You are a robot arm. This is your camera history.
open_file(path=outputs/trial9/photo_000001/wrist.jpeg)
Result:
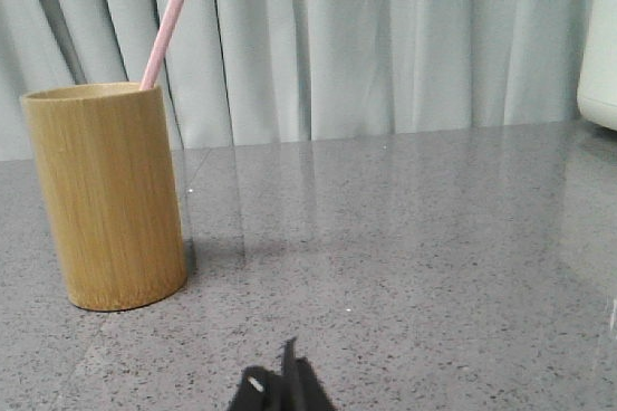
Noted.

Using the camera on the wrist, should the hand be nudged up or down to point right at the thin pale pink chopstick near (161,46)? up
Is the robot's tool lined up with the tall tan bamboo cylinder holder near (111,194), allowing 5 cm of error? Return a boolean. False
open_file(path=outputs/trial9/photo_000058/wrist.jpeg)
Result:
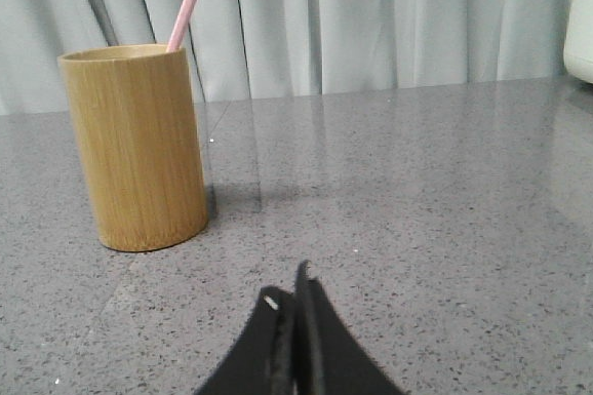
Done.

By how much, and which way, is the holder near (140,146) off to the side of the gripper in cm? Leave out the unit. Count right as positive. -9.6
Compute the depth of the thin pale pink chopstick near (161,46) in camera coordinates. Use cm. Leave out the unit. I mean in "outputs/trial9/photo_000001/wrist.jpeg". 31.9
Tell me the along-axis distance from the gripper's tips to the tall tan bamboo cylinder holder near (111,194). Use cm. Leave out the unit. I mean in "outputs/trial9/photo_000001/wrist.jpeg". 21.2
